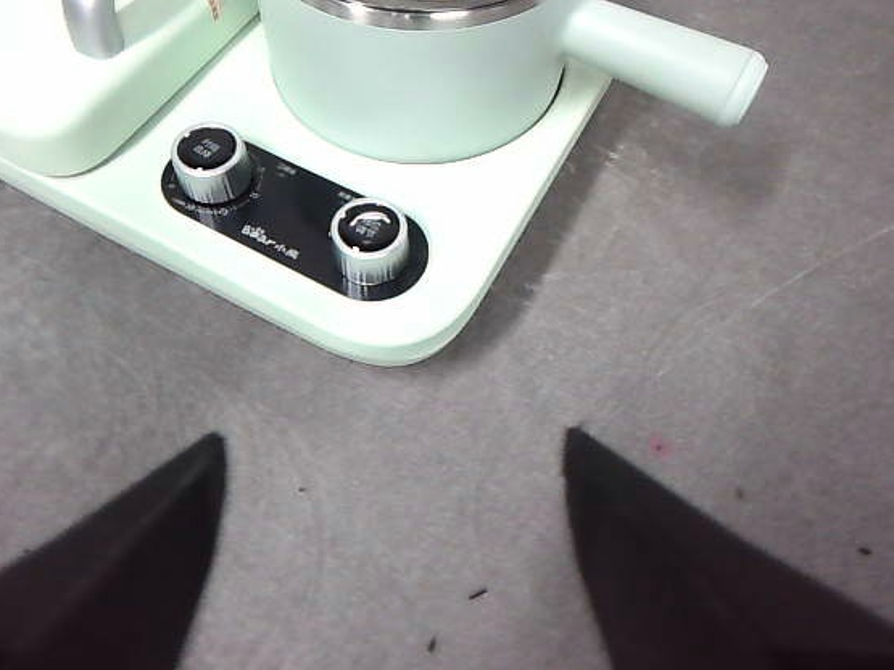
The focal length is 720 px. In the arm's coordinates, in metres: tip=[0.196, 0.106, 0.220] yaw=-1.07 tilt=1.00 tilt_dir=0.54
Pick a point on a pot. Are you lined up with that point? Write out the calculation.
Pot: pixel (419, 76)
Spot straight below the gripper: (420, 659)
Offset right in the picture ≈ 0.005 m
Offset up in the picture ≈ 0.198 m
Picture right, in the arm's axes = (cos(yaw), sin(yaw)) = (cos(-1.07), sin(-1.07)) = (0.480, -0.877)
Picture up, in the arm's axes = (-sin(yaw), cos(yaw)) = (0.877, 0.480)
Move = offset right × picture right + offset up × picture up = 0.005 × (0.480, -0.877) + 0.198 × (0.877, 0.480) = (0.176, 0.091) m
Goal = tip + move = (0.196, 0.106) + (0.176, 0.091) = (0.372, 0.197) m
Length of the move = √(0.176² + 0.091²) = 0.198 m
Lined up (within 0.02 m)? 0.198 ≥ 0.02, so no
